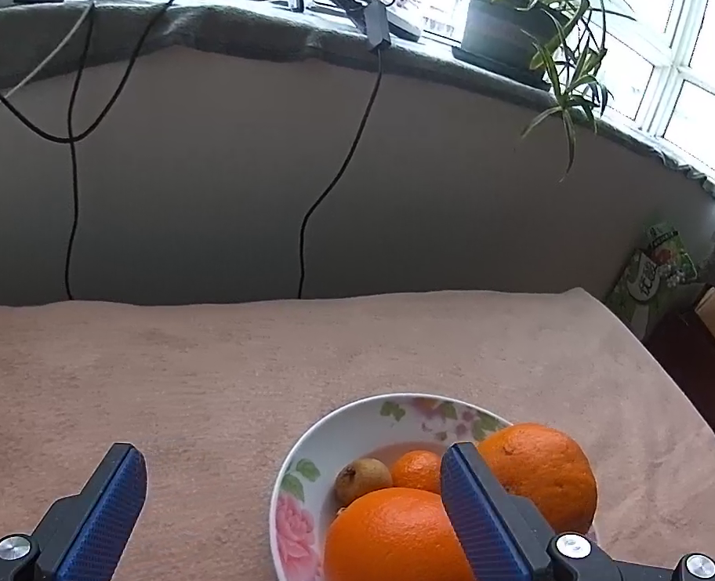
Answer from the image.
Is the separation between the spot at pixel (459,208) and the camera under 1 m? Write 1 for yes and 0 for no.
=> 1
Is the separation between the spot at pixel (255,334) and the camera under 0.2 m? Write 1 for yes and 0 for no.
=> 0
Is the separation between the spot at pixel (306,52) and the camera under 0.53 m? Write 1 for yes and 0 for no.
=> 1
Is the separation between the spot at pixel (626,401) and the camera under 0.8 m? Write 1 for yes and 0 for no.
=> 1
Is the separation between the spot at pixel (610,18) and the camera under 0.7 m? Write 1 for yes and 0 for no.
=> 0
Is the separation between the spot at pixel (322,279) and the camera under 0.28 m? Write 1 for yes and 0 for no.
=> 0
